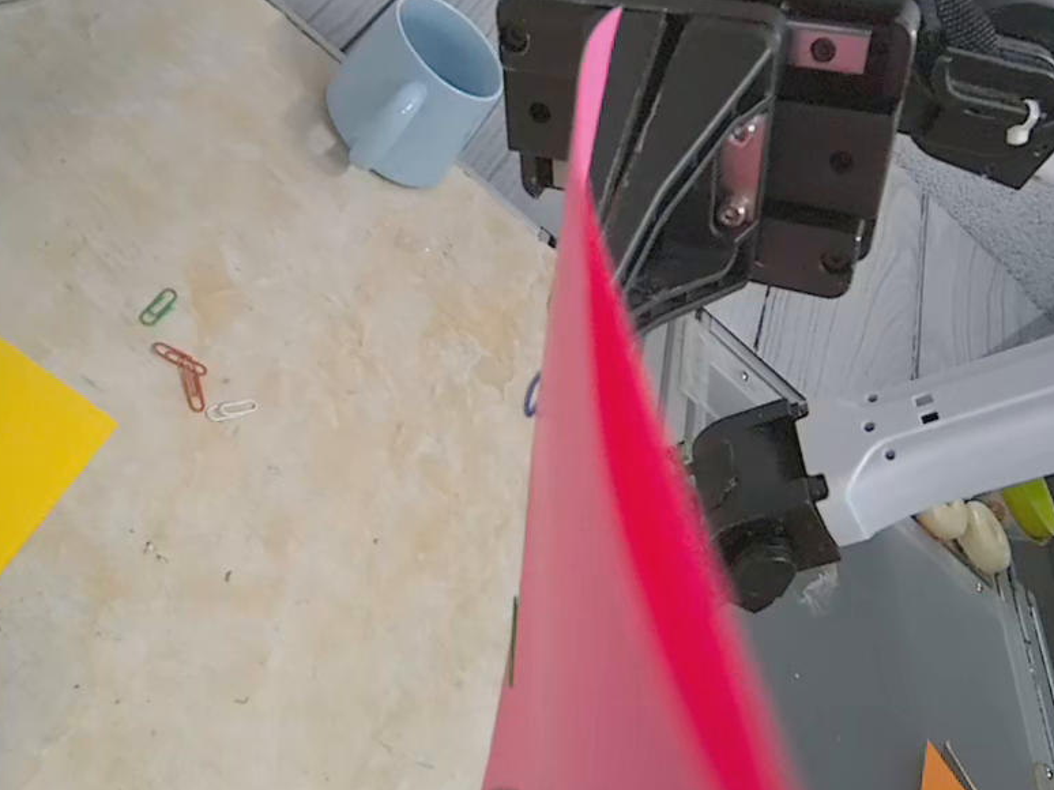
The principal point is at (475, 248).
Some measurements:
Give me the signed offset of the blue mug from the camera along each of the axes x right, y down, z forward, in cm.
(-6.3, -12.7, 57.9)

